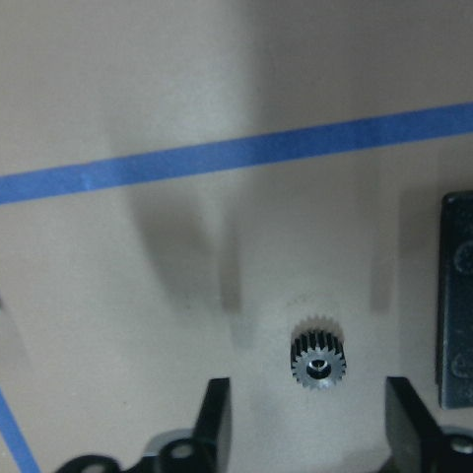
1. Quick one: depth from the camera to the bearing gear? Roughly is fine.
18 cm
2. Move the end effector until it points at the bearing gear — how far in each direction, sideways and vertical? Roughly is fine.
1 cm right and 1 cm up
